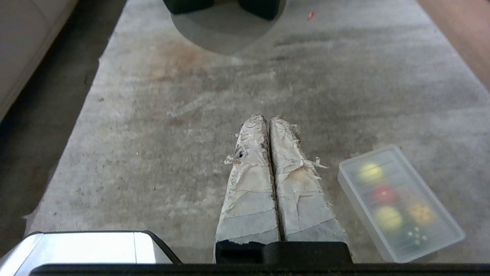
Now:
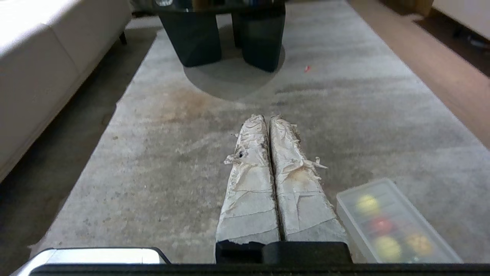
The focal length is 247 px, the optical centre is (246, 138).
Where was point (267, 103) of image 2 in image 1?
[265, 57]
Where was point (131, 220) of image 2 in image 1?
[124, 189]
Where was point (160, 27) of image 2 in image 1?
out of view
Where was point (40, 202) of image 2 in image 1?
[28, 171]
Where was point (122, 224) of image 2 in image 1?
[116, 193]
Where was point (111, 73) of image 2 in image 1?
[90, 23]
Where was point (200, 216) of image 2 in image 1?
[196, 185]
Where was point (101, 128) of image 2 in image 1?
[85, 89]
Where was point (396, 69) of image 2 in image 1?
[411, 15]
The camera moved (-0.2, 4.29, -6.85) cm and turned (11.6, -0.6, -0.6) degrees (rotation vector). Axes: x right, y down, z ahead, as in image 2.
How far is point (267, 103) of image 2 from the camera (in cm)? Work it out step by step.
Same point in image 1: (265, 57)
Lens distortion: small
Corrected for the turn = (265, 57) rotated by (-11.6, 0.6, 0.6) degrees = (267, 110)
Shift in y = 110 − 103 = 7 px, too small to triangulate
Depth ≈ 115.9 cm
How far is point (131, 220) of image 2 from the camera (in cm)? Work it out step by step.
Same point in image 1: (124, 189)
Lens distortion: small
Corrected for the turn = (124, 189) rotated by (-11.6, 0.6, 0.6) degrees = (119, 242)
Shift in y = 242 − 220 = 22 px
Pixels from centre = 242 − 138 = 104 px
Depth = (focal length × move down − pixels from centre × move ahead) ÷ shift = (247 × 4.29 − 104 × (-6.85)) ÷ 22 = (1059.63 − (-712.4)) ÷ 22 = 1772.03 ÷ 22 = 80.5 cm
